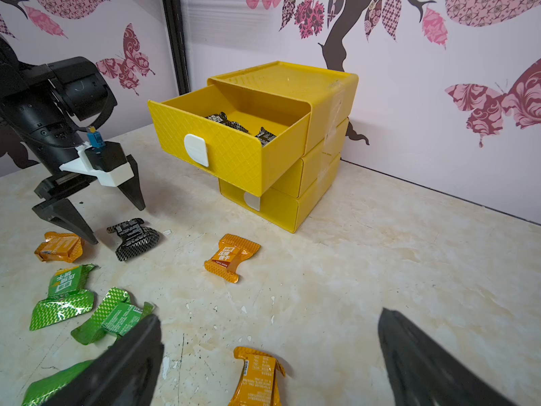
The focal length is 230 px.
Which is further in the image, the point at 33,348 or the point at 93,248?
the point at 93,248

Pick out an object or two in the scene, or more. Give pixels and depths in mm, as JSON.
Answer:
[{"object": "orange cookie", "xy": [59, 246], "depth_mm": 362}]

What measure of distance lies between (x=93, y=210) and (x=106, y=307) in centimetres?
22.6

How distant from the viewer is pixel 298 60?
638 millimetres

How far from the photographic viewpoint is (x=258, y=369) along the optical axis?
0.26 meters

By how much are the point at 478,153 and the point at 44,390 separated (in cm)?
81.0

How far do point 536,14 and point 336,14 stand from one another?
363mm

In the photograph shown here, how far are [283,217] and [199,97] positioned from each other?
0.762ft

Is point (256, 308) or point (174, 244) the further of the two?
point (174, 244)

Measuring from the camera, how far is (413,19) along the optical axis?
47.2 cm

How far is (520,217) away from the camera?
20.63 inches

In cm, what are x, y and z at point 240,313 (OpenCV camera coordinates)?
(-4.1, 14.0, 31.8)

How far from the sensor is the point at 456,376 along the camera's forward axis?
6.3 cm

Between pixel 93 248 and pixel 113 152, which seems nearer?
pixel 113 152

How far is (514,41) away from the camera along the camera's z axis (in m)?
0.41

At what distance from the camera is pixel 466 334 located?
1.015 ft

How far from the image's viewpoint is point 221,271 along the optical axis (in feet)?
1.15

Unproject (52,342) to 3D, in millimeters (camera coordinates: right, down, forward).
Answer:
(-264, 158, 283)
